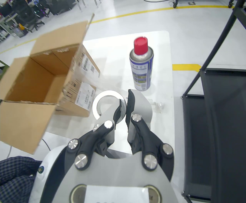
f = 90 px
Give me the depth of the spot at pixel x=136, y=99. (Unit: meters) Relative to the camera, the spot at pixel x=136, y=99 sits at a depth of 0.106 meters.
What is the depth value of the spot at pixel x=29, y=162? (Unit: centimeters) The spot at pixel x=29, y=162 is at a depth of 62.0 centimeters.
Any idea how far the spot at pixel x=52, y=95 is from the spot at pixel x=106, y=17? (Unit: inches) A string stretched from the spot at pixel x=52, y=95 to the spot at pixel x=106, y=17 would measure 91.7 inches.
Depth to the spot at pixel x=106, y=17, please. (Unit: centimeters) In camera coordinates, the spot at pixel x=106, y=17 has a depth of 196.1 centimeters.
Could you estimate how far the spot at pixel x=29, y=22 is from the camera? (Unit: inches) Seen from the camera, the spot at pixel x=29, y=22 lies at a depth of 117.0 inches.
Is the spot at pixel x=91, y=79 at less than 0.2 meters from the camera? Nope
